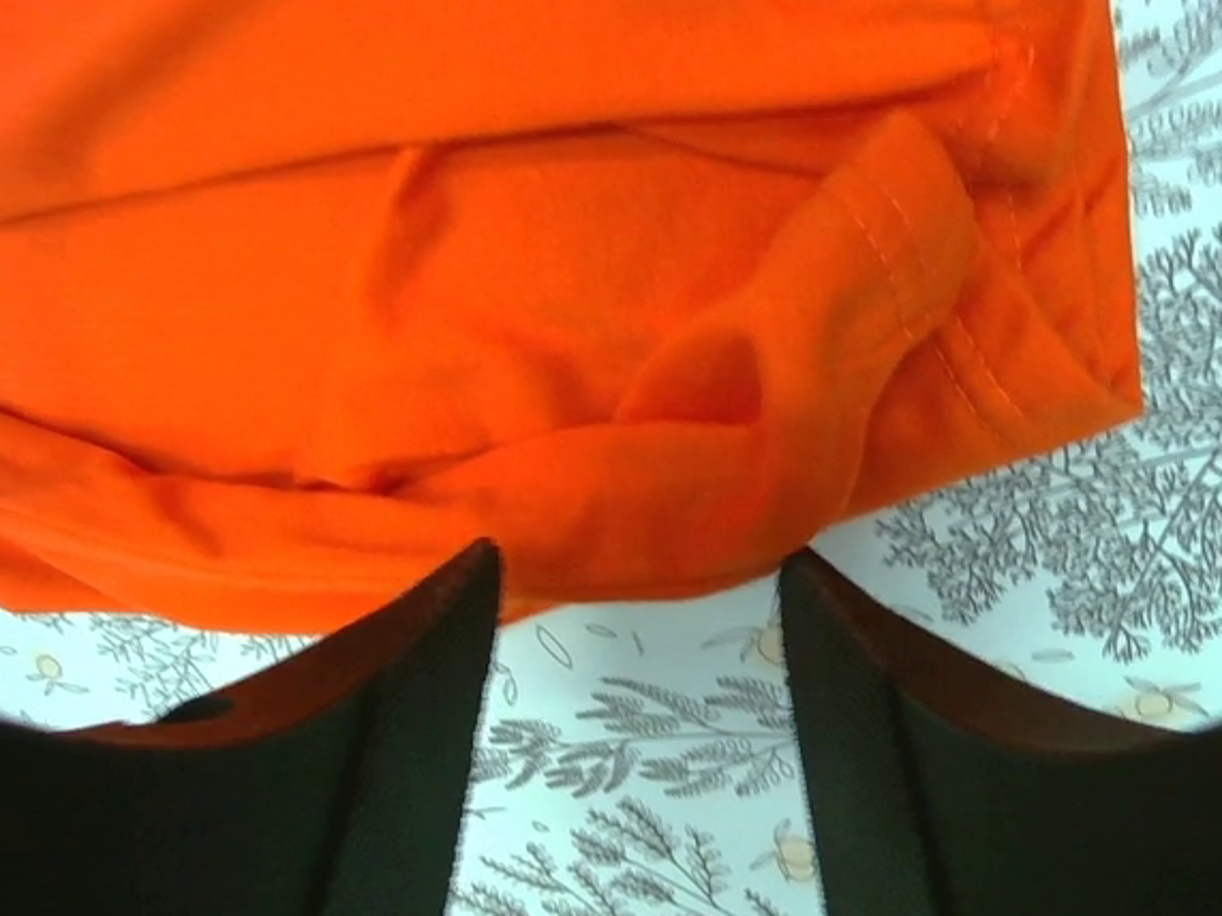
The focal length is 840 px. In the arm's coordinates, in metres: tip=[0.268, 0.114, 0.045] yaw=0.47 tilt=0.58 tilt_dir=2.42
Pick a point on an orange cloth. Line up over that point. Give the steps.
Orange cloth: at (628, 253)
Going straight down, the gripper lands at: (644, 545)
Error right in the image ~ -0.008 m
Error up in the image ~ 0.050 m
Image right, in the arm's axes = (cos(yaw), sin(yaw)) = (cos(0.47), sin(0.47)) = (0.892, 0.453)
Image up, in the arm's axes = (-sin(yaw), cos(yaw)) = (-0.453, 0.892)
Move = error right * image right + error up * image up = -0.008 * (0.892, 0.453) + 0.050 * (-0.453, 0.892) = (-0.030, 0.041) m
Target = tip + move = (0.268, 0.114) + (-0.030, 0.041) = (0.238, 0.155) m
Length of the move = sqrt((-0.030)**2 + 0.041**2) = 0.051 m
Already lined up (within 0.02 m)? 0.051 >= 0.02, so no
